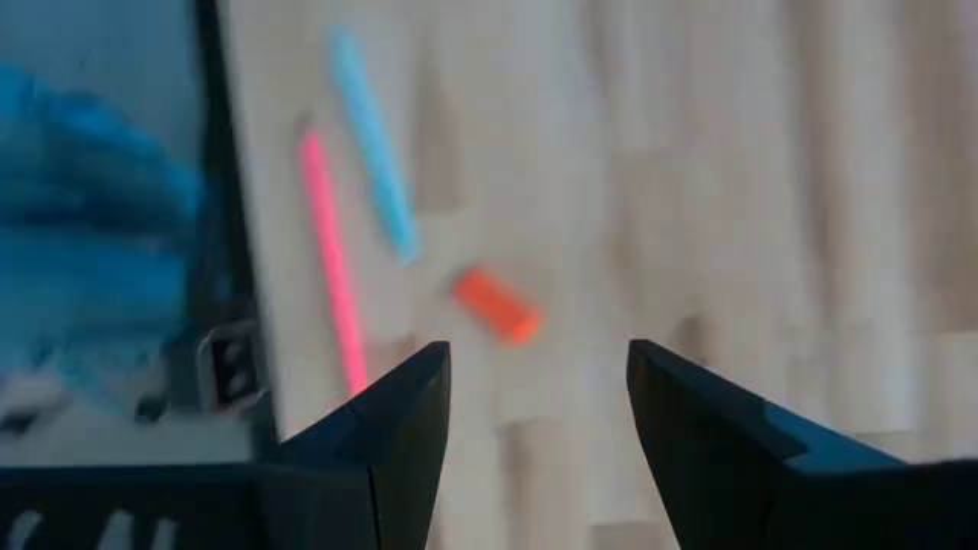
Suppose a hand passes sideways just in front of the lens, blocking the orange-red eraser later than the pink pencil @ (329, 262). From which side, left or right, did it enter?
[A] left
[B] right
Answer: A
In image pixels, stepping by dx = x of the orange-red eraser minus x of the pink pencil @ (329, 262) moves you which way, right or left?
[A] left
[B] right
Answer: B
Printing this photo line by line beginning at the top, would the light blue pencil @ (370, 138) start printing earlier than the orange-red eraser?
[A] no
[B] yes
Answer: B
